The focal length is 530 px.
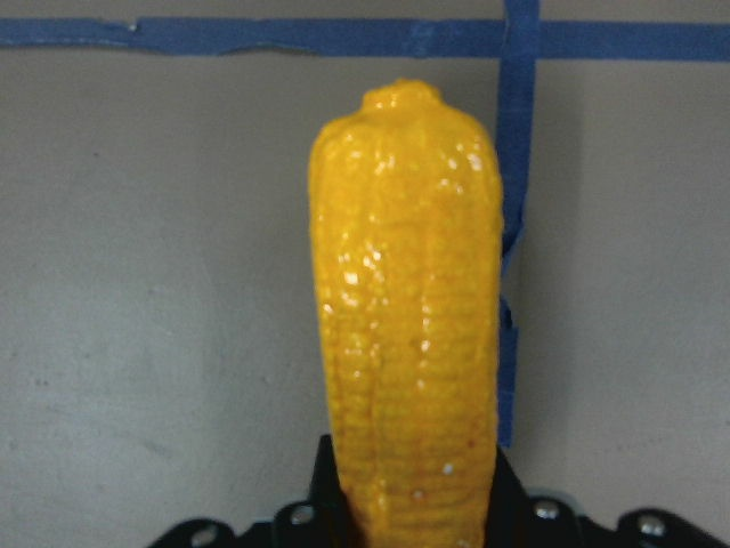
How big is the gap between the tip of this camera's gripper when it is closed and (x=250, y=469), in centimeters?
5.1

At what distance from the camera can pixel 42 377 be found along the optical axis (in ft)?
0.541

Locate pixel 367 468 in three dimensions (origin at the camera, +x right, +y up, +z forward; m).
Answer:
(-0.001, -0.042, 0.112)

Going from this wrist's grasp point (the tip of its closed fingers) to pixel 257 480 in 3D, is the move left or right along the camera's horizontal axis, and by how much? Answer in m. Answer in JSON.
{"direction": "left", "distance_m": 0.048}

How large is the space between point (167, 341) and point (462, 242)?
10.2 centimetres

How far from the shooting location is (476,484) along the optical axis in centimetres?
11.4

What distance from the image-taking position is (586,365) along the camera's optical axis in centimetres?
15.9

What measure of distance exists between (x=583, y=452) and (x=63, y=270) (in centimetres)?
16.9

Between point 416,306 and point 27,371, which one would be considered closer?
point 416,306

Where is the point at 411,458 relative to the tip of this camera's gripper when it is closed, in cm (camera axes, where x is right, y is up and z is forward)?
(-0.3, 2.1, -5.0)

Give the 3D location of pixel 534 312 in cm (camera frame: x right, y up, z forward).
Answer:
(4.8, -1.2, 15.6)

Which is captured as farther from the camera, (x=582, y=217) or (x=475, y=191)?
(x=582, y=217)

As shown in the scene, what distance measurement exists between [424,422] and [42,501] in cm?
14.3

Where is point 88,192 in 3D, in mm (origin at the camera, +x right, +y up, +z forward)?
(-83, 23, 154)

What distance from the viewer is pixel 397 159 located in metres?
0.103

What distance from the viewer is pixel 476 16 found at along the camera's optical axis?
0.142 metres

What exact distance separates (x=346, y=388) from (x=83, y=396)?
4.04 inches

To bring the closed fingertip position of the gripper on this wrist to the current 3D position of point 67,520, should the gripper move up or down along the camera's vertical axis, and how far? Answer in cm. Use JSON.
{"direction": "down", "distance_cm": 2.3}

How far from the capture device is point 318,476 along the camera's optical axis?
130 mm

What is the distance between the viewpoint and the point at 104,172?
152 millimetres

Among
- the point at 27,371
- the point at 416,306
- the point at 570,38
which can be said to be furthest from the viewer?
the point at 27,371

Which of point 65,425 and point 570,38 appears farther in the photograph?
point 65,425

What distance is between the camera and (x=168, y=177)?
0.499 ft

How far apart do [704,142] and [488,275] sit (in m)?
0.086

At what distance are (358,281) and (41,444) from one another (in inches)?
5.24

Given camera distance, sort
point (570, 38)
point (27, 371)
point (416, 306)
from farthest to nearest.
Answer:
point (27, 371), point (570, 38), point (416, 306)

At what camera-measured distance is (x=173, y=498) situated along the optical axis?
171 mm
